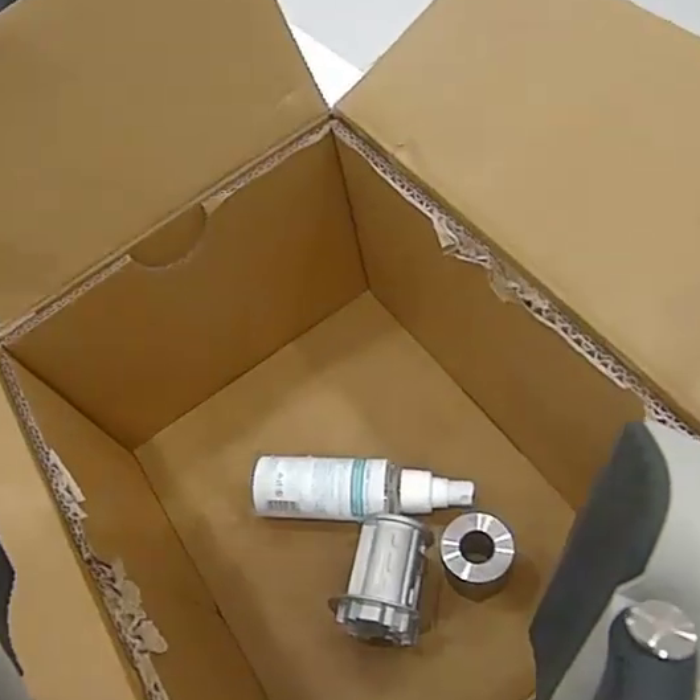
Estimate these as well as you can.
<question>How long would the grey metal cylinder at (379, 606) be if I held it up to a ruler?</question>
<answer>69mm</answer>
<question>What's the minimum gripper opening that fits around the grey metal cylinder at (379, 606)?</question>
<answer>41mm</answer>
